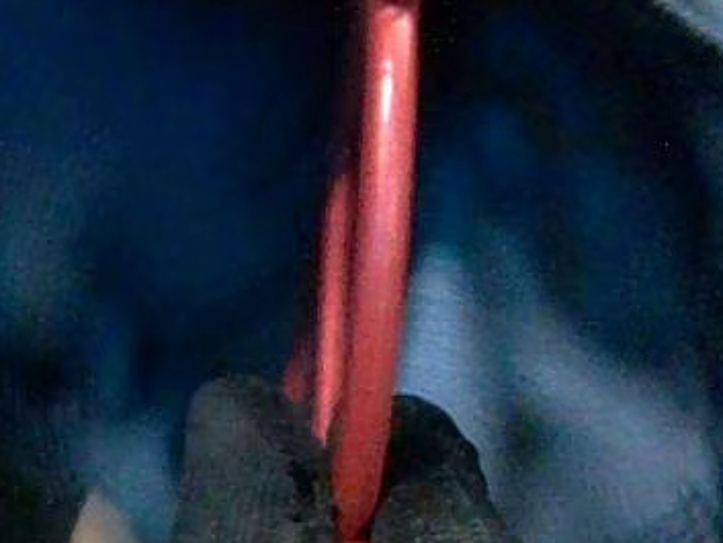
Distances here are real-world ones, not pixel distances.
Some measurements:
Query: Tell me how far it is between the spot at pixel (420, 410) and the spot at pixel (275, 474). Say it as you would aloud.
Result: Two centimetres
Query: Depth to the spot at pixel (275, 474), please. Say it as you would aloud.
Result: Seven centimetres
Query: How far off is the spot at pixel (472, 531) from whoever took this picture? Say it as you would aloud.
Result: Seven centimetres
